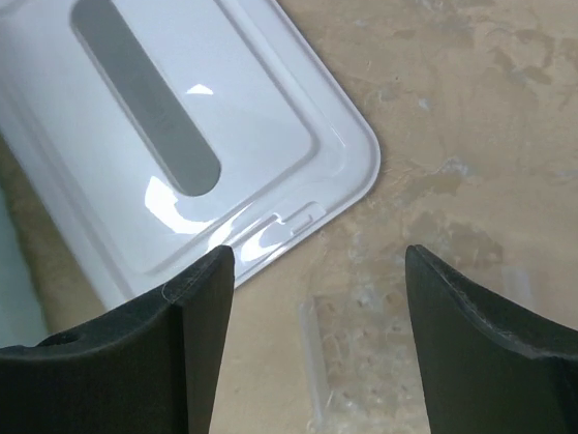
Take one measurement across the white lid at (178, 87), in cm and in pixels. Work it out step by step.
True size ≈ 20.9 cm
Endpoints: (36, 190), (283, 13)
Size in the image = sqrt((283 - 36)^2 + (190 - 13)^2) = 304 px
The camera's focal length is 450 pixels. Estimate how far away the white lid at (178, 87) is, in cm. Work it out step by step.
Distance = focal length * true size / size in the image = 450 * 20.9 / 304 = 30.9 cm
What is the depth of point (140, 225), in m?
0.301
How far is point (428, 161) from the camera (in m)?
0.293
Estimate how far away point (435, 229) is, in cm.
29.0
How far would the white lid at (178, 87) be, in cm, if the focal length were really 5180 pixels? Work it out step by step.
Distance = focal length * true size / size in the image = 5180 * 20.9 / 304 = 356.1 cm
